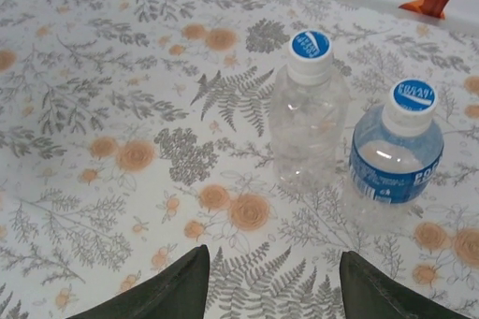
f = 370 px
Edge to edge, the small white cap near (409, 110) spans 3 centimetres.
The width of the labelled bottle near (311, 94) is 6 centimetres.
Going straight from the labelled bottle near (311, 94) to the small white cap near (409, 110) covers 7 centimetres.
